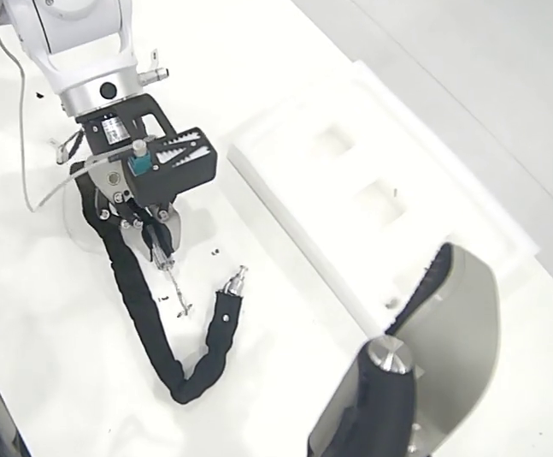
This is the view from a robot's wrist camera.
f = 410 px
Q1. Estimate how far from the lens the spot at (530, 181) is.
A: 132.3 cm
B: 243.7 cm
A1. A: 132.3 cm

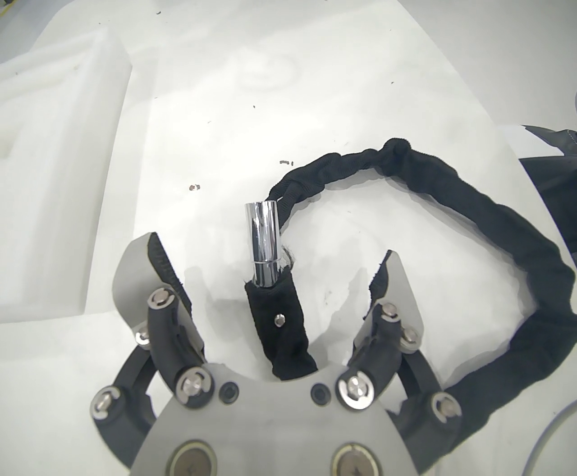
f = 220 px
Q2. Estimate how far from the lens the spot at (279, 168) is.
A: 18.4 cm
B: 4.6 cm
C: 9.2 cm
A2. A: 18.4 cm

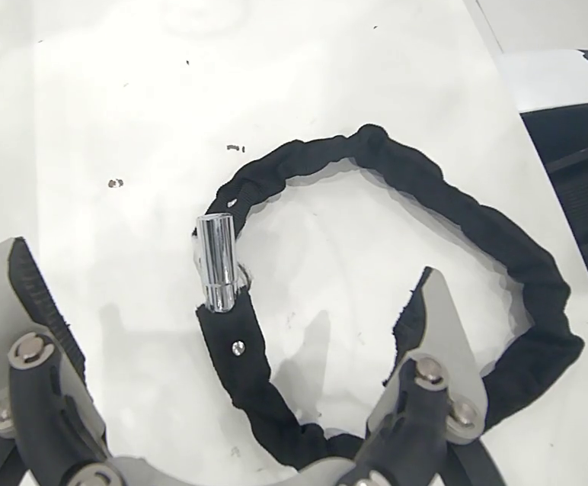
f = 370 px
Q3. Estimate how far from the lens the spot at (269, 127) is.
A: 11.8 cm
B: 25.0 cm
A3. B: 25.0 cm

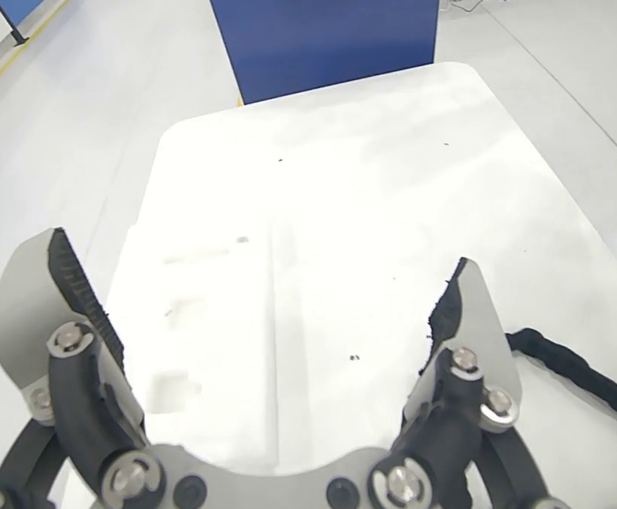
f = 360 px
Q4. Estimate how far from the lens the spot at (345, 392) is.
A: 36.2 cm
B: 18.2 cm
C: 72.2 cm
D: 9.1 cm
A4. A: 36.2 cm

